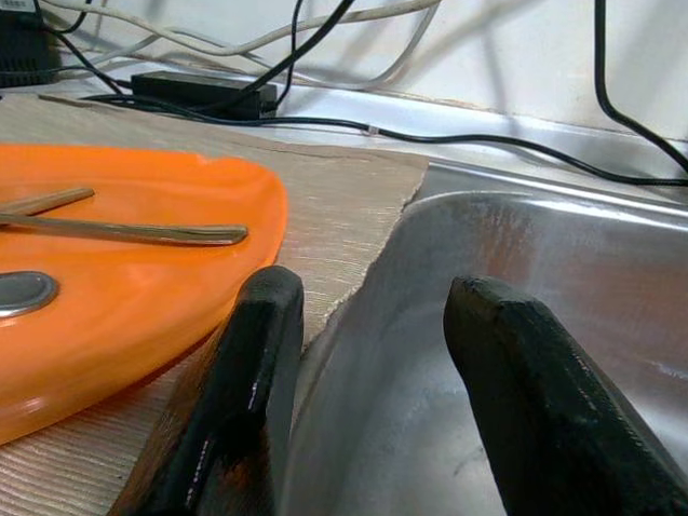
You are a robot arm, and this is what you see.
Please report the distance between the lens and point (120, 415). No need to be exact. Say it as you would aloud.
eleven centimetres
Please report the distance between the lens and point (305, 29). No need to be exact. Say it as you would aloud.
thirty-eight centimetres
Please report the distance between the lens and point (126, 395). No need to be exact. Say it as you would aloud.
eleven centimetres
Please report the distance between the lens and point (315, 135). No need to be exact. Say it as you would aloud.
forty centimetres
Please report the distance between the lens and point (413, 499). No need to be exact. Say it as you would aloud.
twenty-nine centimetres
